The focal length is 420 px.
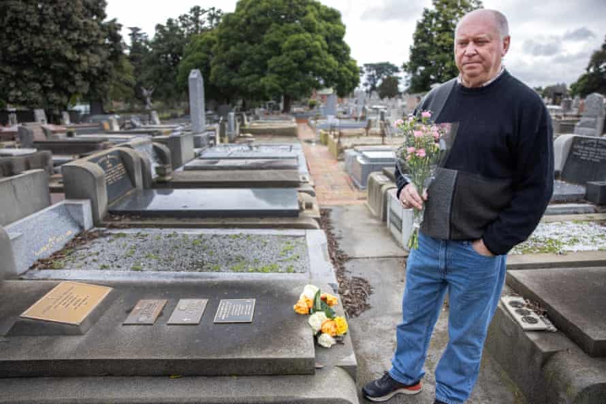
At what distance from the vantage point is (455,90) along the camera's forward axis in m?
2.18

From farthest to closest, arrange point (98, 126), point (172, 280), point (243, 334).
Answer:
point (98, 126)
point (172, 280)
point (243, 334)

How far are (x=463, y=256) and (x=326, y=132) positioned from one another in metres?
17.1

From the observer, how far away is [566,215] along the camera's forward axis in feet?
18.5

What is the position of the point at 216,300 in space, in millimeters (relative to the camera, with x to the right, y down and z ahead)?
(-627, 716, 3043)

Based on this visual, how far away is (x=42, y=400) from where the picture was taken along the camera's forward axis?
7.25ft

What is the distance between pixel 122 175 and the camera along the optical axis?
21.1 ft

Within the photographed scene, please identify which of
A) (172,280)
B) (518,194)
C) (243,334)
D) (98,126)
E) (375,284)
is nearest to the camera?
(518,194)

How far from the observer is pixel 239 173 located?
26.7ft

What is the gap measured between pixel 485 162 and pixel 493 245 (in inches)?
15.9

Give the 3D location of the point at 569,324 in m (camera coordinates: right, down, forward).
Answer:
(1.68, 0.78, 2.64)

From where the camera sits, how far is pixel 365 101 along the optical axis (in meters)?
33.5

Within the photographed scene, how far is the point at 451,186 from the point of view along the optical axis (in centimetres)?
213

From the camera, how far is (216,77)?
3209cm

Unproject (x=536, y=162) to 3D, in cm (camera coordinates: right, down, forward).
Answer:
(108, -18, 192)

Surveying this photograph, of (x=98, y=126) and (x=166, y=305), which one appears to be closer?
(x=166, y=305)

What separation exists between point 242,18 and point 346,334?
3235cm

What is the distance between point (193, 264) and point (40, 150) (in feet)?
27.3

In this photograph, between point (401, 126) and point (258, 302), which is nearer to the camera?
point (401, 126)

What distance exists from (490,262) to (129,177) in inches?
233

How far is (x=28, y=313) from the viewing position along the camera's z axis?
2.71 m

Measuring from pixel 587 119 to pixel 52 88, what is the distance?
2831 centimetres

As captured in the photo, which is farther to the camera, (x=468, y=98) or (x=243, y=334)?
(x=243, y=334)
